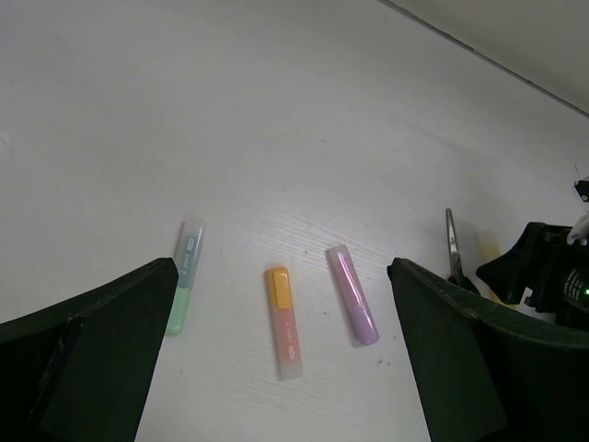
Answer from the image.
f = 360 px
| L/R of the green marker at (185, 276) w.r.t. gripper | left |
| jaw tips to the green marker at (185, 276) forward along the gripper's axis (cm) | 10.9 |
